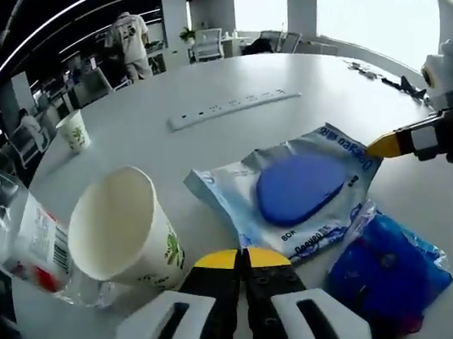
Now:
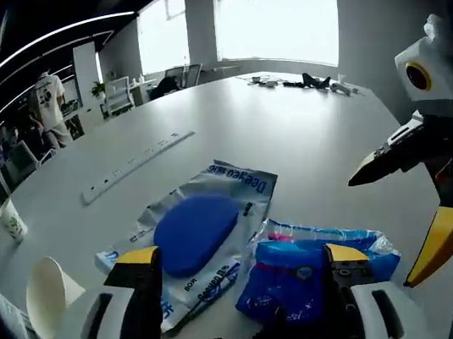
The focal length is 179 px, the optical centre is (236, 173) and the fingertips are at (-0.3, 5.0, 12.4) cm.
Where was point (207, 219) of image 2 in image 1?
[317, 178]
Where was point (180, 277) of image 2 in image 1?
[280, 226]
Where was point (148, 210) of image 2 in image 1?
[255, 154]
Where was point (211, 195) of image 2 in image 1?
[321, 157]
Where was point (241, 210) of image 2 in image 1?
[347, 180]
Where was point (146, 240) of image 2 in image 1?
[249, 180]
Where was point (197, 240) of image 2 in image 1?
[303, 195]
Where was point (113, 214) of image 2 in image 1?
[208, 146]
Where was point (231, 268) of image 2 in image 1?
[331, 230]
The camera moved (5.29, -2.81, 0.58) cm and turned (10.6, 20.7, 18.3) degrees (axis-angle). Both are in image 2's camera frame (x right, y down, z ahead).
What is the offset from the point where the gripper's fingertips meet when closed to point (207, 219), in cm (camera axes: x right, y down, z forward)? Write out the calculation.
In image 1: (317, 178)
Lens distortion: too large to triangulate
Estimated depth ≈ 18.9 cm
Right of the camera = (x − centre x) × depth ÷ focal length = (207 − 236) × 18.9 ÷ 179 = -3.1 cm
Down from the camera = (y − centre y) × depth ÷ focal length = (219 − 173) × 18.9 ÷ 179 = 4.9 cm
Offset = (right, down, depth) − fingertips = (-3.1, 4.9, 18.9) − (-0.3, 5.0, 12.4) = (-2.8, -0.1, 6.5) cm
Between the fingers? no
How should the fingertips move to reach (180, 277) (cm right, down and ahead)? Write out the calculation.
In image 1: (280, 226)
Lens distortion: too large to triangulate
Estimated depth ≈ 13.9 cm
Right of the camera ≈ -5.1 cm
Down from the camera ≈ 9.6 cm
Offset = (right, down, depth) − fingertips = (-5.1, 9.6, 13.9) − (-0.3, 5.0, 12.4) = (-4.8, 4.6, 1.5) cm
Between the fingers? no
